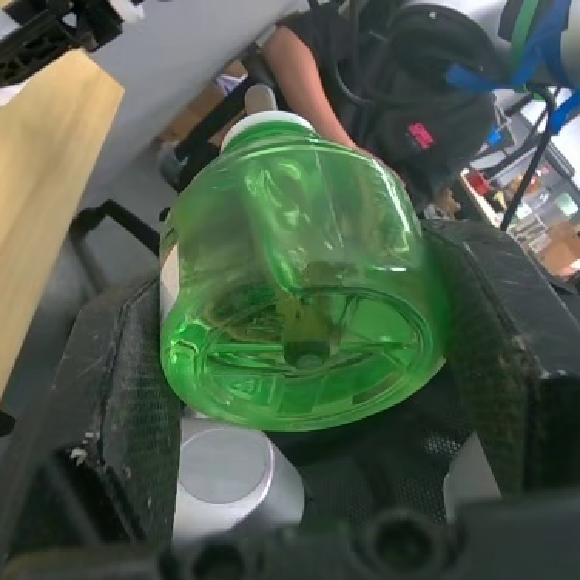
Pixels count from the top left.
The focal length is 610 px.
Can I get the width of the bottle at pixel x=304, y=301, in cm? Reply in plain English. Maybe 3.8 centimeters.
